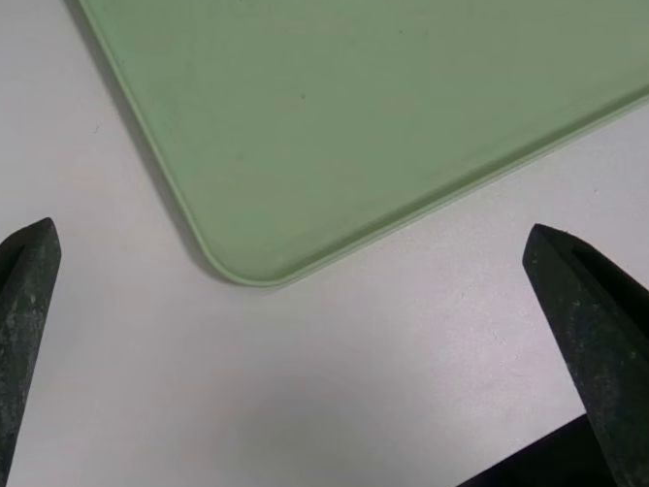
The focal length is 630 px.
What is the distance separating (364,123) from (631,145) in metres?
0.160

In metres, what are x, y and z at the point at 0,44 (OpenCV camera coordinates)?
(-0.174, -0.108, 0.319)

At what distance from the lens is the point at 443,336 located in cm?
35.6

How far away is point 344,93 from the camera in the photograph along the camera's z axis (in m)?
0.356

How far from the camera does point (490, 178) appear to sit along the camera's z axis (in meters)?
0.364

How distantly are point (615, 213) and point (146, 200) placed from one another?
268 millimetres

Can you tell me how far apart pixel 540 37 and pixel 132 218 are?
25.7cm

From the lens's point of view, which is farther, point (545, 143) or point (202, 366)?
point (545, 143)

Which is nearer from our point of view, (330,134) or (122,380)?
(122,380)

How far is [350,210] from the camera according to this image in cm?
35.0

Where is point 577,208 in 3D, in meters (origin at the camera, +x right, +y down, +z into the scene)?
(0.143, -0.020, 0.381)

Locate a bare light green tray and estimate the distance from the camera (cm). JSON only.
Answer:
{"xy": [399, 56], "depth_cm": 36.5}

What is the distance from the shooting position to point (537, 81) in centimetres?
38.1

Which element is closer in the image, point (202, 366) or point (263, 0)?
point (202, 366)

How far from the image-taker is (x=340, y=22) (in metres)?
0.360

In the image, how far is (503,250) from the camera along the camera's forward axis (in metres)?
0.368

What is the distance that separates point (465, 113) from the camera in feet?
1.213

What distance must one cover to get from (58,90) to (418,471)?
284 mm
